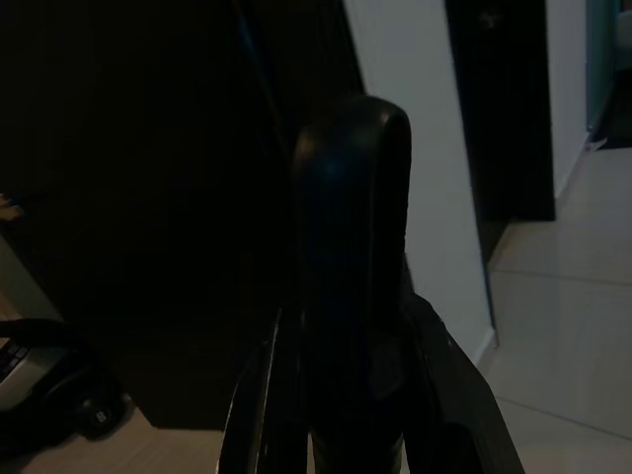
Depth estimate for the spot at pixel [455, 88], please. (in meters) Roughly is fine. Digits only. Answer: 0.85
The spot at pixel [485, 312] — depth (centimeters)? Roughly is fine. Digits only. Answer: 103
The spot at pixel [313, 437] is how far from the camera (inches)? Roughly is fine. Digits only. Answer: 3
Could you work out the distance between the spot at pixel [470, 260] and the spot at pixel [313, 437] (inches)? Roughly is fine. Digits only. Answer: 37
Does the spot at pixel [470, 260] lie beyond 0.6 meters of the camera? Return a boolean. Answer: true
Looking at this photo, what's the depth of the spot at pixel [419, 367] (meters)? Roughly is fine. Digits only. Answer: 0.07
